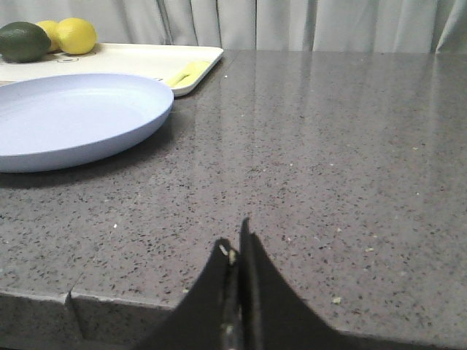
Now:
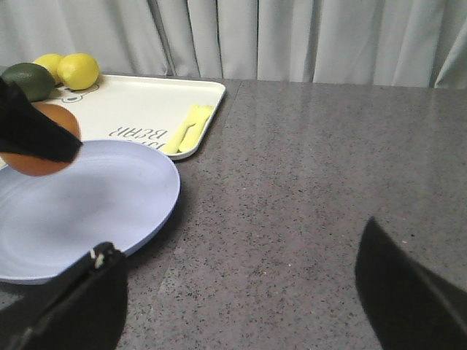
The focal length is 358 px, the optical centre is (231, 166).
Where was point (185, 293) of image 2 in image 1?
[177, 184]
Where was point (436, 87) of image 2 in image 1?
[437, 52]
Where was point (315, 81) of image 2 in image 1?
[315, 49]
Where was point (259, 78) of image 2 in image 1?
[258, 48]
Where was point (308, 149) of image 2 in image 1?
[309, 91]
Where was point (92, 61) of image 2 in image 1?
[90, 26]
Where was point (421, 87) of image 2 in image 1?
[422, 53]
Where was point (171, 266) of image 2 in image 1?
[162, 166]
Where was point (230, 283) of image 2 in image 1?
[226, 177]
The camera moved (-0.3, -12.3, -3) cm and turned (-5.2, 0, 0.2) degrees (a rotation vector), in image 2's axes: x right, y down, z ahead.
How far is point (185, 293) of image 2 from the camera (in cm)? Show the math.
In image 1: (177, 184)
Lens distortion: small
With the camera's turn undone = (177, 184) rotated by (5.2, 0, -0.2) degrees = (177, 152)
Disparity in y = 152 - 293 = -141 px
Pixels from centre = 152 - 166 = -14 px
Depth = (focal length · move down - pixels from centre · move ahead) / disparity = (358 · (-12.3) - (-14) · (-3)) / (-141) = (-4403.4 - 42) / (-141) = -4445.4 / (-141) = 31.5 cm
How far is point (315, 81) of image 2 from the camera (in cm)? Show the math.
In image 1: (315, 49)
Lens distortion: small
With the camera's turn undone = (315, 49) rotated by (5.2, 0, -0.2) degrees = (317, 12)
Disparity in y = 12 - 81 = -69 px
Pixels from centre = 12 - 166 = -154 px
Depth = (focal length · move down - pixels from centre · move ahead) / disparity = (358 · (-12.3) - (-154) · (-3)) / (-69) = (-4403.4 - 462) / (-69) = -4865.4 / (-69) = 70.5 cm
